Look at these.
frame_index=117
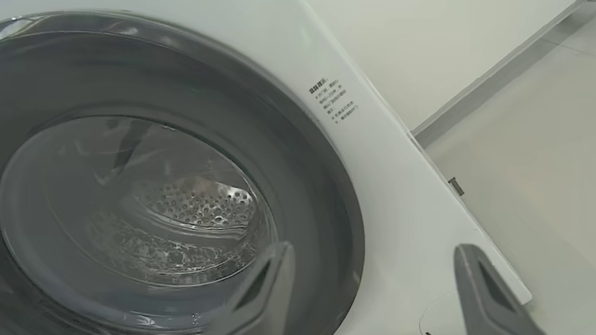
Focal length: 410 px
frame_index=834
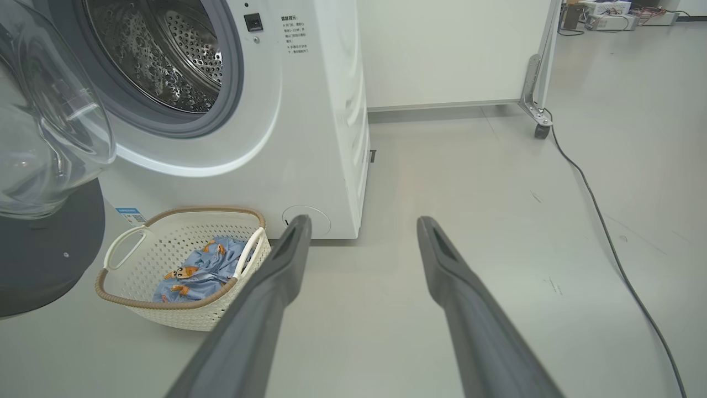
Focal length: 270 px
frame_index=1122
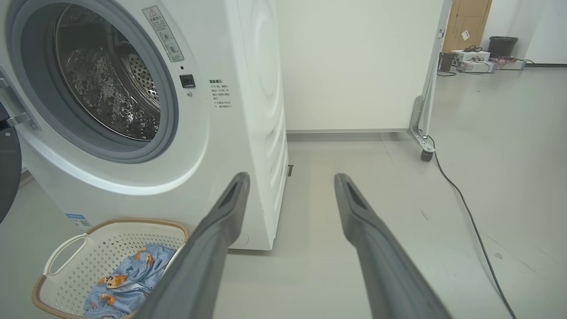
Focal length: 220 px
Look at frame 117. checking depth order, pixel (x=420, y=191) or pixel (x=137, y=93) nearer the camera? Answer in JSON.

{"estimate": "pixel (x=137, y=93)"}

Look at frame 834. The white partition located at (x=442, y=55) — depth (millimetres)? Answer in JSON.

{"estimate_mm": 908}

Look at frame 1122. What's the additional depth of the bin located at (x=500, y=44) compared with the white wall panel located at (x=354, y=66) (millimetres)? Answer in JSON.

{"estimate_mm": 1253}

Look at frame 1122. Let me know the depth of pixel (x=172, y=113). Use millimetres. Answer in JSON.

{"estimate_mm": 400}

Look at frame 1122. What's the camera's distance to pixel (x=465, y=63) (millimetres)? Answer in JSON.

{"estimate_mm": 2085}

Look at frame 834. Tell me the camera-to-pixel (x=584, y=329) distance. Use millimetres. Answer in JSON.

{"estimate_mm": 454}

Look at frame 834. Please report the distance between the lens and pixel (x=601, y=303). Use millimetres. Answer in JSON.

{"estimate_mm": 482}

